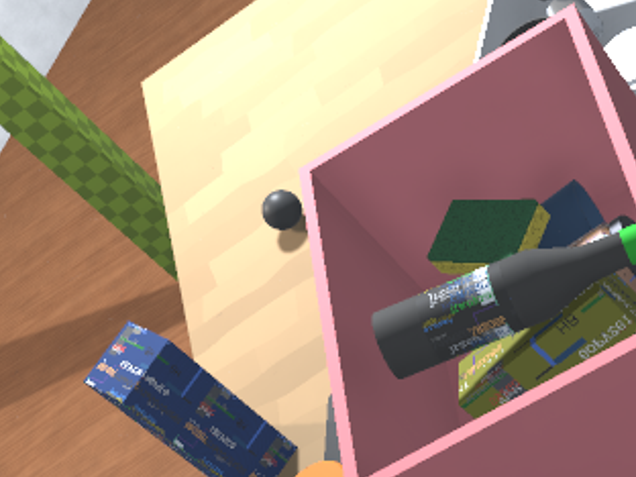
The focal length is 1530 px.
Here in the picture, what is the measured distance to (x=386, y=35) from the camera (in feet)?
6.300

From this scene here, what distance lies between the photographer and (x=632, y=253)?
120.7 centimetres

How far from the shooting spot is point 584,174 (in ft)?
4.860

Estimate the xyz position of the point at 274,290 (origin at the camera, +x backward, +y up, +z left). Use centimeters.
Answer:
(-174.6, -5.9, 4.9)

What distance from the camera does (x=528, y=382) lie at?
4.131 feet

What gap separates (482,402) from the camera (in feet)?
4.173

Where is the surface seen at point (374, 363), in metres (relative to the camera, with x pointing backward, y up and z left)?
(-1.328, -0.108, -0.048)

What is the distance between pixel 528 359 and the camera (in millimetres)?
1249

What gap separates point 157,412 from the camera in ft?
4.774

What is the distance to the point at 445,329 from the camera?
1233mm

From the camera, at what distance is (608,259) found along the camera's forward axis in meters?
1.211
